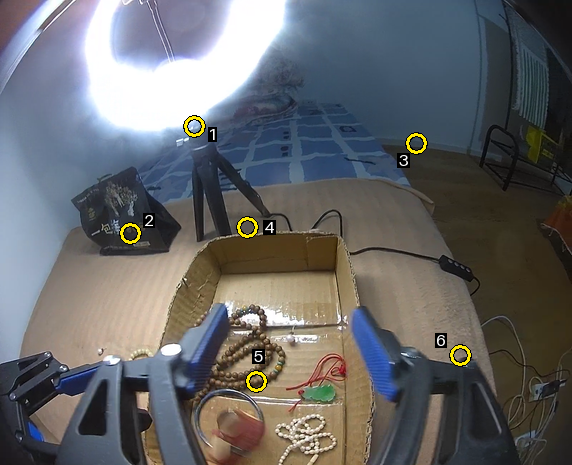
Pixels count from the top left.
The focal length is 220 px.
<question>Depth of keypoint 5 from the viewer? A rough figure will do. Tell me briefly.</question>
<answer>In camera coordinates, keypoint 5 has a depth of 19 centimeters.</answer>
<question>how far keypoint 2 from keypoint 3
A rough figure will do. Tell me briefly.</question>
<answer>Between keypoint 2 and keypoint 3, the distance is 181 centimeters.</answer>
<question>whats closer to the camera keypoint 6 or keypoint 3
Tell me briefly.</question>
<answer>Checking keypoint 6 against keypoint 3, the one with less depth is keypoint 6.</answer>
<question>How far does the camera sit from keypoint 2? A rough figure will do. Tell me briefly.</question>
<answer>Seen from the camera, keypoint 2 lies at a depth of 33 centimeters.</answer>
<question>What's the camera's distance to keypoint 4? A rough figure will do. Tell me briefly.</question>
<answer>The z-distance from the camera to keypoint 4 is 37 centimeters.</answer>
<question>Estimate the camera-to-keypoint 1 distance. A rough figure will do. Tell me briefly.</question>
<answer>The camera is separated from keypoint 1 by 21 centimeters.</answer>
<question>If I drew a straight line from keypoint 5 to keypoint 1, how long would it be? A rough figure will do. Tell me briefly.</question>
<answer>A straight line from keypoint 5 to keypoint 1 would be 29 centimeters long.</answer>
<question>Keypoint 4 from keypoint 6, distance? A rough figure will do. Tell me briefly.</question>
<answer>The vector from keypoint 4 to keypoint 6 has a length of 37 centimeters.</answer>
